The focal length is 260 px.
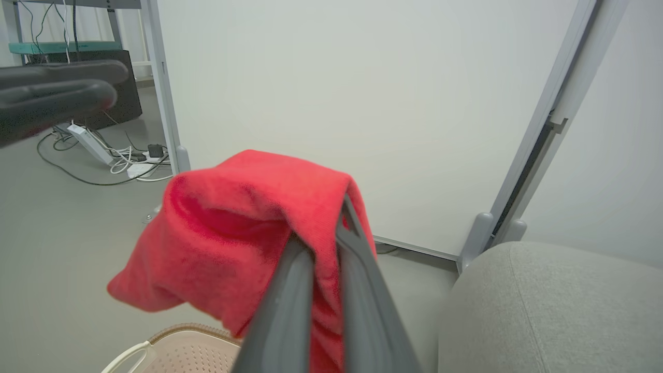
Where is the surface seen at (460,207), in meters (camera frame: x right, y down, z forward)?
(0.348, 0.061, 0.668)

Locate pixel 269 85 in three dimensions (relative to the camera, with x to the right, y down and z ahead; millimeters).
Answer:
(-158, -265, 667)

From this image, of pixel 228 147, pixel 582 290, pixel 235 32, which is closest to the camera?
pixel 582 290

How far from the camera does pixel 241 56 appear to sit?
2.148 feet

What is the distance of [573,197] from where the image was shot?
570 mm

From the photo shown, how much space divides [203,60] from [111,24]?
1922 millimetres

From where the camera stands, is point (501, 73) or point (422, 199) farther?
point (422, 199)

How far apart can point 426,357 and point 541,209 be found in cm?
45.0

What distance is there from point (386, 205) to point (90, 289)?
2.679 ft

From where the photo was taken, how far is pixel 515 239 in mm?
657

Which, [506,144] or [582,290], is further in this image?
[506,144]

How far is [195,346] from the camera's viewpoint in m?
0.431

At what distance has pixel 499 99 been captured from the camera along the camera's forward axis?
0.530 m

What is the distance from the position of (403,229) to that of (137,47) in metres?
2.764

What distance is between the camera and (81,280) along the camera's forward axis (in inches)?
25.43

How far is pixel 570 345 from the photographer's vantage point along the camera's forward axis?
239 mm

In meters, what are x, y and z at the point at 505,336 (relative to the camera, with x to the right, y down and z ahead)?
(0.206, 0.176, 0.285)

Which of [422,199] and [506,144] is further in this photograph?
[422,199]

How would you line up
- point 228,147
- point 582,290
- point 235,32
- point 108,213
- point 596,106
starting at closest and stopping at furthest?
point 582,290 → point 596,106 → point 235,32 → point 228,147 → point 108,213

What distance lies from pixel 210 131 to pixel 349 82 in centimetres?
46.9

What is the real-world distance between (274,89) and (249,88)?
77 mm

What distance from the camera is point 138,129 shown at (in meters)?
1.713

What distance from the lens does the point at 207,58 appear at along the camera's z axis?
0.684 meters
